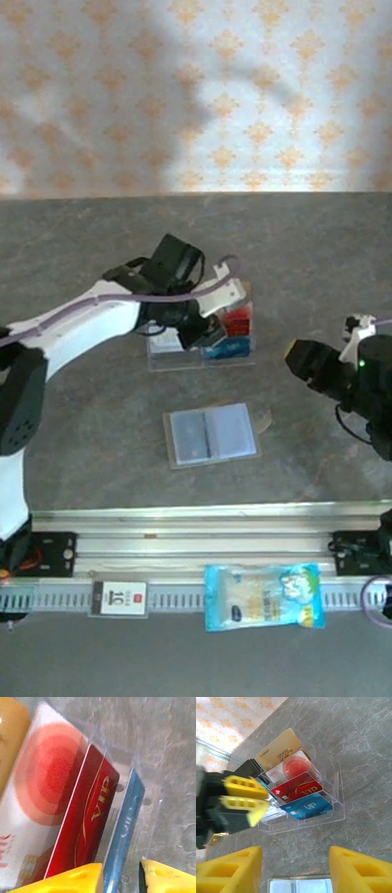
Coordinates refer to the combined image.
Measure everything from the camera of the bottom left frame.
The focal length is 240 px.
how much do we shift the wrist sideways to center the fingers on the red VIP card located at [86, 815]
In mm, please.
Left by 19 mm
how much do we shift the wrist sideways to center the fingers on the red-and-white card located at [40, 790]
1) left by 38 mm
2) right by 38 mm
1) left by 38 mm
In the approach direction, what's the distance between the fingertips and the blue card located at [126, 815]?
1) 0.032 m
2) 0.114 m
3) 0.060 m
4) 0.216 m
3) 0.060 m
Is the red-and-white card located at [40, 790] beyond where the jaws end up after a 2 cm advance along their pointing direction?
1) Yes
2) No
1) Yes
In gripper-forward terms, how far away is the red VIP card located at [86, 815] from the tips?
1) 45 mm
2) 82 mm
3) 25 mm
1) 45 mm
